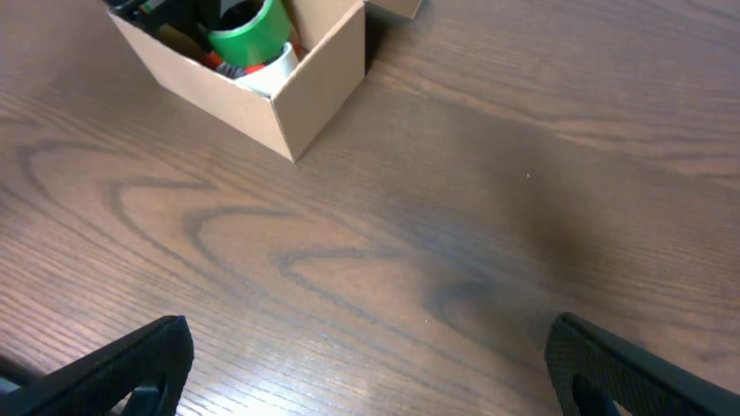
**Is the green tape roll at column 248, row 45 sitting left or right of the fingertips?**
To line up with the green tape roll at column 248, row 45, the gripper must shift left.

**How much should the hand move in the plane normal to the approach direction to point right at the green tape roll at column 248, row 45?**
Aligning the claw with the green tape roll at column 248, row 45 in the gripper's own frame takes 0.109 m to the left and 0.063 m up.

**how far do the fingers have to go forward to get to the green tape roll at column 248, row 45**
Only counting the approach direction, the green tape roll at column 248, row 45 is forward of the fingertip plane by 0.293 m.

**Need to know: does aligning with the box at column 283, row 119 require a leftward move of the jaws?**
Yes.

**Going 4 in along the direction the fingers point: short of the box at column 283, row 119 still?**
Yes.

